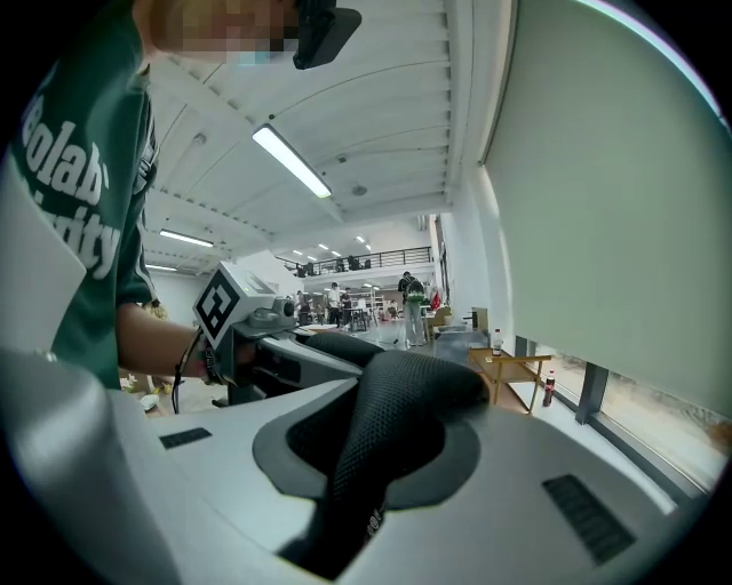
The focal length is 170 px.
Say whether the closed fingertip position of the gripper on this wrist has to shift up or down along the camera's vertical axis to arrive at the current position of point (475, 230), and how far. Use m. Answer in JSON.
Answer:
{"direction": "up", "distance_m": 0.762}

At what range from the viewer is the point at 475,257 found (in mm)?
1885

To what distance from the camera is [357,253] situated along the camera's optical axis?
4.856 meters

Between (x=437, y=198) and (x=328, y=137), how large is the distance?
2068 millimetres

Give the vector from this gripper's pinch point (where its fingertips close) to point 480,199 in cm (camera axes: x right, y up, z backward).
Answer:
(123.1, 106.7, -147.0)

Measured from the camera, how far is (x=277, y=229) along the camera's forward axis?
12.642 feet

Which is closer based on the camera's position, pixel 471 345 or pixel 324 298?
pixel 471 345

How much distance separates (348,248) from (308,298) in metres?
1.800

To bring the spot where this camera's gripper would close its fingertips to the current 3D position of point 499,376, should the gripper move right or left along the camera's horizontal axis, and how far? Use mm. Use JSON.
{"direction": "right", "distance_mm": 718}

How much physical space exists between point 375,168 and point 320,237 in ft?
6.677

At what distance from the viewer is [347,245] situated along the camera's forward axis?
15.758 ft

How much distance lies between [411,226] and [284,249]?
3449mm

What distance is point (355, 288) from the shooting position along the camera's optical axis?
4.747m

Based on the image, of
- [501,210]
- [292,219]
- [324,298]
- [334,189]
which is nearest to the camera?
[501,210]

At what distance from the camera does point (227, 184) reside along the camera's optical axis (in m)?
2.029

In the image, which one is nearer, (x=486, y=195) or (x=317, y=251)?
(x=486, y=195)

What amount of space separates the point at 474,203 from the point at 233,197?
368.1cm

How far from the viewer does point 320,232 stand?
3566 mm

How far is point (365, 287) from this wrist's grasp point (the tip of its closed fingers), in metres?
4.644

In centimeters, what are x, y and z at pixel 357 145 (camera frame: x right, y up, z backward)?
(-13.9, 179.6, -175.9)

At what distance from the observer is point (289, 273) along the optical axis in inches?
185.89

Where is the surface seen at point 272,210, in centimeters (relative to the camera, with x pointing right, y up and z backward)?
(-194.1, 164.6, -307.4)

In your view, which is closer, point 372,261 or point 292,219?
point 292,219

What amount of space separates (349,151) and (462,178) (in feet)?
4.873

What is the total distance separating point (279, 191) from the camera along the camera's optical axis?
8.264 ft

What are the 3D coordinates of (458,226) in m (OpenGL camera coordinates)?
(1.433, 1.049, -2.523)

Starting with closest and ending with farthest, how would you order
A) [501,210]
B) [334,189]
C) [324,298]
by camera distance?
[501,210] → [334,189] → [324,298]
